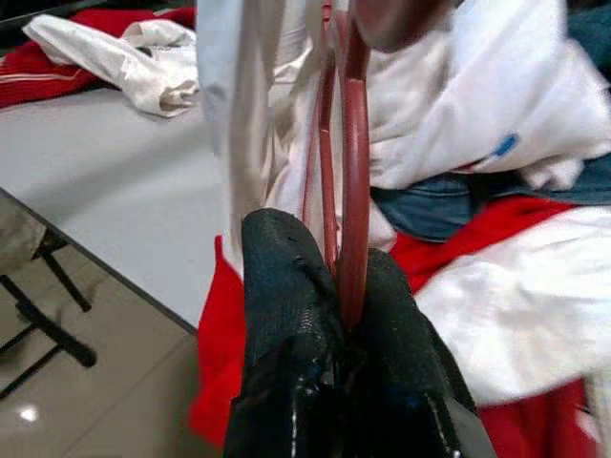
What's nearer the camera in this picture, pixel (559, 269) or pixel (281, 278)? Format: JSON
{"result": "pixel (281, 278)"}
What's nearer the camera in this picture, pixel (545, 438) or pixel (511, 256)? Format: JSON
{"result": "pixel (545, 438)"}
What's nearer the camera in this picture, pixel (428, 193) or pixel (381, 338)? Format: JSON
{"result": "pixel (381, 338)"}
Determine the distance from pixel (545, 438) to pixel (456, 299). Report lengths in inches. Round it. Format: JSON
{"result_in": 3}
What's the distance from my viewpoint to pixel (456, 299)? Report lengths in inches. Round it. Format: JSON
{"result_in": 8}
